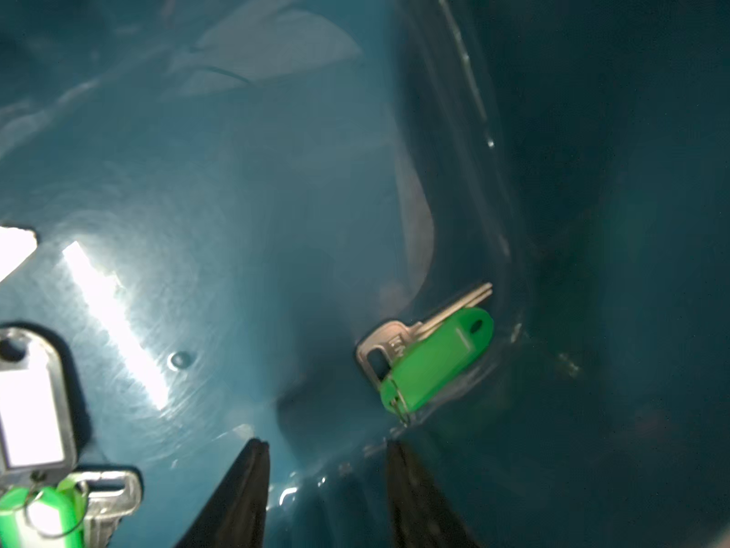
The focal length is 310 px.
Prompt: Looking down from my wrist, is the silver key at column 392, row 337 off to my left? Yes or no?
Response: no

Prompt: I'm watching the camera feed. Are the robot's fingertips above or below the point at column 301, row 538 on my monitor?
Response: above

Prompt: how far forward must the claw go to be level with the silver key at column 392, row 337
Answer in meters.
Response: approximately 0.026 m

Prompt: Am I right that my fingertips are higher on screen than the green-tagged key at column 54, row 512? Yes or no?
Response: yes

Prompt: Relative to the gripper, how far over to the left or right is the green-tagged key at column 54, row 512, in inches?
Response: left 3.5 in

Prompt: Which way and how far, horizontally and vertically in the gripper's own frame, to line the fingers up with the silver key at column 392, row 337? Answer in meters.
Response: right 0.023 m and up 0.021 m

